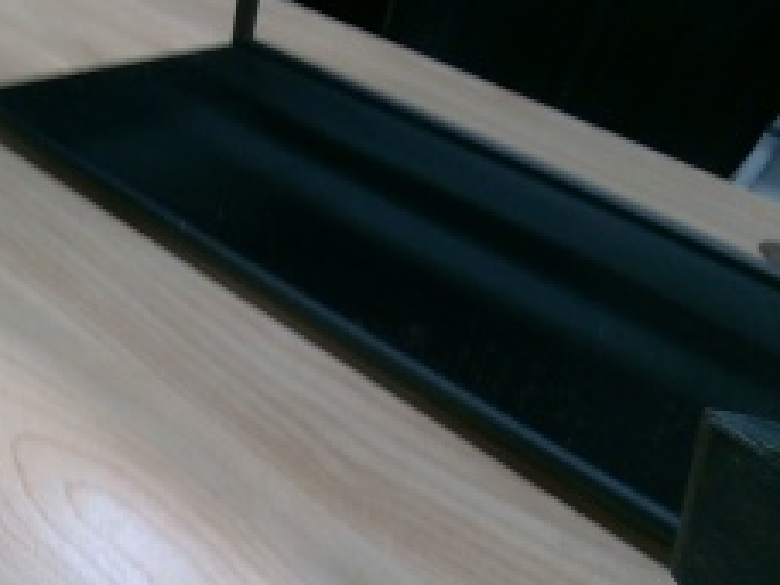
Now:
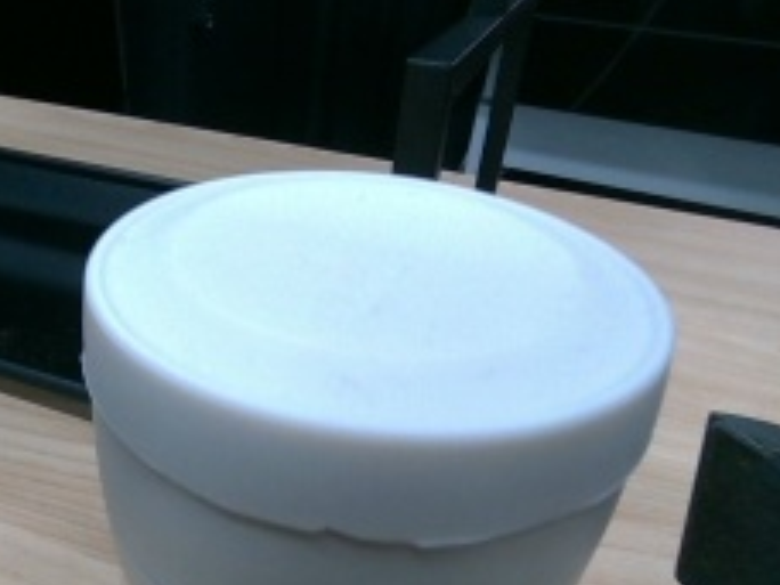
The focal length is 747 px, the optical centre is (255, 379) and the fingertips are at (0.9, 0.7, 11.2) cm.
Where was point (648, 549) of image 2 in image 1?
out of view
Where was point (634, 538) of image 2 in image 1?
out of view
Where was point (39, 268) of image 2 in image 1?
[433, 249]
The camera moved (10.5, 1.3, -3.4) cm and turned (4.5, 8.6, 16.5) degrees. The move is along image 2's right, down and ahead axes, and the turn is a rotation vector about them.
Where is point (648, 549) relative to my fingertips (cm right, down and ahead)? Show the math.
Same point in image 1: out of view, so can't triangulate
Estimated depth ~ 23.3 cm
Right of the camera ~ 12.4 cm
Down from the camera ~ 5.4 cm
From the fingertips = (right, down, depth) - fingertips = (12.4, 5.4, 23.3) - (0.9, 0.7, 11.2) = (11.5, 4.7, 12.1) cm
Between the fingers? no
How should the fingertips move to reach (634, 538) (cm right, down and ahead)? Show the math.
Same point in image 1: out of view, so can't triangulate
Estimated depth ~ 23.6 cm
Right of the camera = (x - centre x) * depth / focal length = (634 - 255) * 23.6 / 747 = 12.0 cm
Down from the camera = (y - centre y) * depth / focal length = (538 - 379) * 23.6 / 747 = 5.0 cm
From the fingertips = (right, down, depth) - fingertips = (12.0, 5.0, 23.6) - (0.9, 0.7, 11.2) = (11.1, 4.3, 12.4) cm
Between the fingers? no
